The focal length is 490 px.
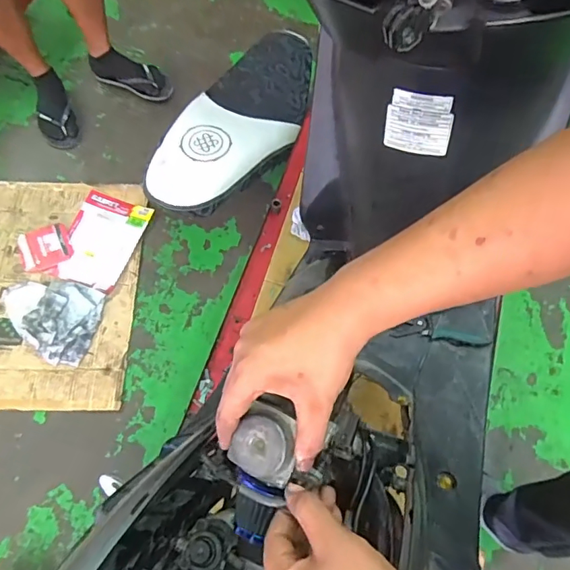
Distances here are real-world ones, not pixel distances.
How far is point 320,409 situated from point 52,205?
4.095ft

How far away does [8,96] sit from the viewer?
1541mm

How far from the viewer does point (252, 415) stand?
397mm

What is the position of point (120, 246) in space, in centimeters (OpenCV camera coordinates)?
(-44.2, -10.4, 131.9)

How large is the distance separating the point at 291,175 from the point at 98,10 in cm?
71.0

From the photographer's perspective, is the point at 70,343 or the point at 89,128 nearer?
the point at 70,343

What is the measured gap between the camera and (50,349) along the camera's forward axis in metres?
1.166

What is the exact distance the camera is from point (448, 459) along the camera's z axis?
0.703 metres

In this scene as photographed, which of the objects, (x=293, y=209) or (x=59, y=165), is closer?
(x=293, y=209)

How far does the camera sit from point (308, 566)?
12.89 inches

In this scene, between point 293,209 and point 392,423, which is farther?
point 293,209

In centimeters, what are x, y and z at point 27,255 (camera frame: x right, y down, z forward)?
(-67.8, -7.7, 129.2)

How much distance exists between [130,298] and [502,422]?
96.8cm

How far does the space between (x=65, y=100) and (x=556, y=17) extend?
1.430 meters

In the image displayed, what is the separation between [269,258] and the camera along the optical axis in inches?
45.60

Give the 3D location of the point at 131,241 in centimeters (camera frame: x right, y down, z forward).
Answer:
(-41.3, -11.7, 132.4)

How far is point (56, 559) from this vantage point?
1.016 meters

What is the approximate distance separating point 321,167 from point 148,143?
95.5 centimetres

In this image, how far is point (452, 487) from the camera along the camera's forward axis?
67.1 cm

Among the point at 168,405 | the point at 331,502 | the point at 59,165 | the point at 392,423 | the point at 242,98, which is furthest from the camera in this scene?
the point at 59,165

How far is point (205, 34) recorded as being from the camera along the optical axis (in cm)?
166.3

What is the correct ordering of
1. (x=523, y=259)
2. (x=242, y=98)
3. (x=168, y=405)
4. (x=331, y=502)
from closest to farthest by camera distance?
(x=523, y=259), (x=331, y=502), (x=168, y=405), (x=242, y=98)

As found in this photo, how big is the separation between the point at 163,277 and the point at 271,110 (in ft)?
1.738
